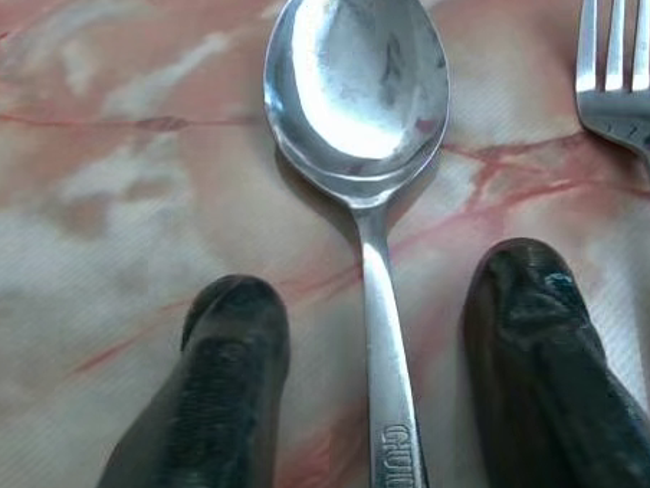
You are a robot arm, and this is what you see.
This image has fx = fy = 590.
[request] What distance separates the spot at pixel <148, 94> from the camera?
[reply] 6.1 in.
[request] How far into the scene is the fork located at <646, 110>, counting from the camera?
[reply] 5.3 in.
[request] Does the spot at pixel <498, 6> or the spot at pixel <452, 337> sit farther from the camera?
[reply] The spot at pixel <498, 6>.
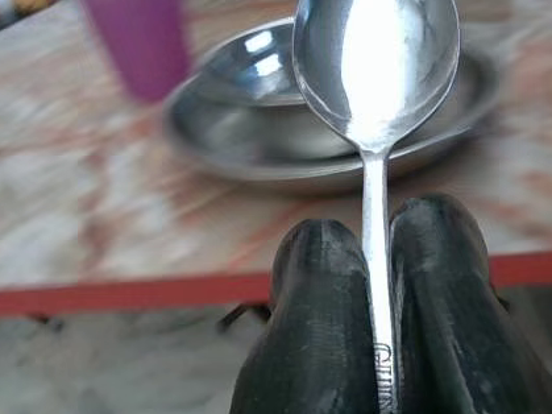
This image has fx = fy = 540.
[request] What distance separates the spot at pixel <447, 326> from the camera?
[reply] 2.4 in.
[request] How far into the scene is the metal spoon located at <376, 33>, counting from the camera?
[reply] 5.1 in.
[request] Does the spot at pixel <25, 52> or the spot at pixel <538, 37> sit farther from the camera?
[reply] The spot at pixel <25, 52>.
